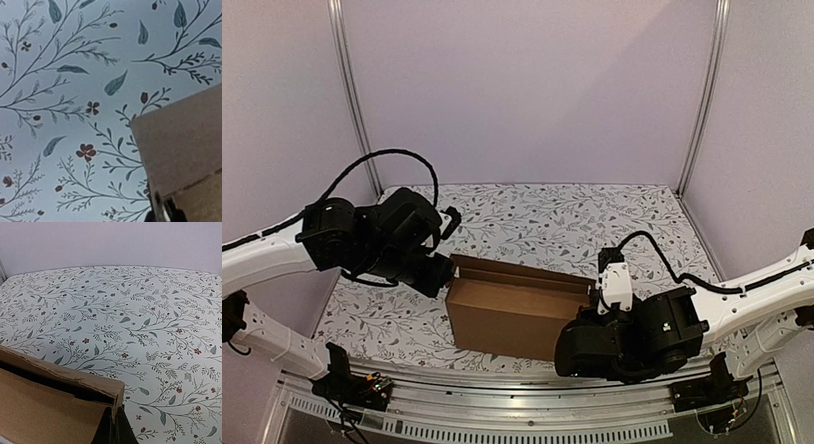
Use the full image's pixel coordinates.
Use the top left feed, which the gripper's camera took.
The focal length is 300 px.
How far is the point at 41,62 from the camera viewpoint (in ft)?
1.06

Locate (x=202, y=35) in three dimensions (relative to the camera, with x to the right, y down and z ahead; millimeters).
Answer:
(97, -80, 302)

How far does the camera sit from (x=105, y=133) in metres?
0.31

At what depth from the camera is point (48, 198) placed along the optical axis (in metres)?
0.31

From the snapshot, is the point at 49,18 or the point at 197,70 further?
the point at 49,18

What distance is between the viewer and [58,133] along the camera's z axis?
1.037ft

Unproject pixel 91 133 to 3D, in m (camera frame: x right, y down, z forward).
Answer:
(-0.021, 0.023, 0.312)

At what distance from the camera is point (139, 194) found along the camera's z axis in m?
0.30

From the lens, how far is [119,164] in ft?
1.01

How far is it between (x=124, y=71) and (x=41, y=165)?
0.438 ft

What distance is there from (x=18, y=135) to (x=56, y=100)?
0.06m

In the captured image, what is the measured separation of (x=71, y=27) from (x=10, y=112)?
4.52 inches

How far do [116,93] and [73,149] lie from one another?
2.93 inches

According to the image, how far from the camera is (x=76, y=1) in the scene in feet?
1.05

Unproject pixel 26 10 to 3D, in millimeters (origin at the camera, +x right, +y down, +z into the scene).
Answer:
(-102, -113, 328)

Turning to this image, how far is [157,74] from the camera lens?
1.004 feet

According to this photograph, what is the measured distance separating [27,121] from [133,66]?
12.9 cm

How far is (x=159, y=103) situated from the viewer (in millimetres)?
304
